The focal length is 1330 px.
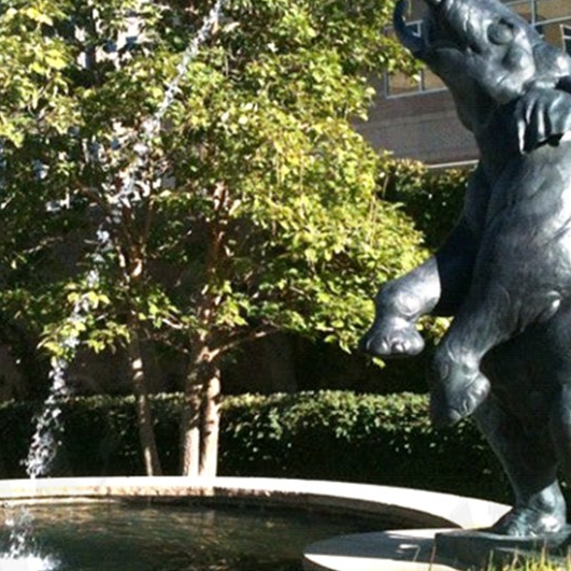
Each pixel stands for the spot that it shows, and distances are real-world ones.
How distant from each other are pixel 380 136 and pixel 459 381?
82.9 ft

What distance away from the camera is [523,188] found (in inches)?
207

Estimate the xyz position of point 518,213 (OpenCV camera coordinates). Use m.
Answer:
(0.91, -0.28, 5.22)

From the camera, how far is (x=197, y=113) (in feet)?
39.0

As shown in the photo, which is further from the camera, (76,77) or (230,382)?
(230,382)

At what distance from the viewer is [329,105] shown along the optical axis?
13.0 meters

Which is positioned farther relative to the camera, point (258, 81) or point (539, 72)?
point (258, 81)

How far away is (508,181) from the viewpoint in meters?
5.37

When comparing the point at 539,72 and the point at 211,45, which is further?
the point at 211,45

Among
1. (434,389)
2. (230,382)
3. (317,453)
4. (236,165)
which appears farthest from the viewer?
(230,382)

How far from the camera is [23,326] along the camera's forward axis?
14.4 m

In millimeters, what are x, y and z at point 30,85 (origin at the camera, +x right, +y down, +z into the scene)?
(-2281, -1790, 11829)

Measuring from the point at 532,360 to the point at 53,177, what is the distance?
27.8ft

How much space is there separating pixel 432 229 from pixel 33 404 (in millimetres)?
5694

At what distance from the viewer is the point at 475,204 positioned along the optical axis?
5.85m

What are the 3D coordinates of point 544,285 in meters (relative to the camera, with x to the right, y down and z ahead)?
(0.99, 0.00, 5.13)

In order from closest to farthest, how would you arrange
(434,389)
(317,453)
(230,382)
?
(434,389) < (317,453) < (230,382)

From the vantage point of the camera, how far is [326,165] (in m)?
12.2

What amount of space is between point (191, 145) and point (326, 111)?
4.56ft

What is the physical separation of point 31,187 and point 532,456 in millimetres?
8515

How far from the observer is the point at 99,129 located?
484 inches

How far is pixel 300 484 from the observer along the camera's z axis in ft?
29.7

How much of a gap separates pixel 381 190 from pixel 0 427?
235 inches
